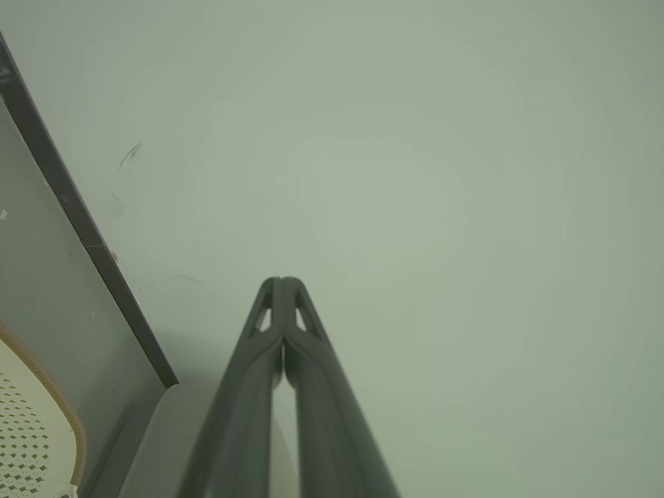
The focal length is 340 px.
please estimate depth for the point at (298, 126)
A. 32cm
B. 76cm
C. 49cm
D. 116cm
C.

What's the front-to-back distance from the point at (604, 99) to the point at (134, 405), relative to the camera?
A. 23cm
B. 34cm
A.

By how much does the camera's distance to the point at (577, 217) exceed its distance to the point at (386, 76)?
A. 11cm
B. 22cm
A.

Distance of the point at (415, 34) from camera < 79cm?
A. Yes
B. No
A.

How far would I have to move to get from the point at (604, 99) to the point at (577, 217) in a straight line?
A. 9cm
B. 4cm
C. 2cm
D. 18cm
D.

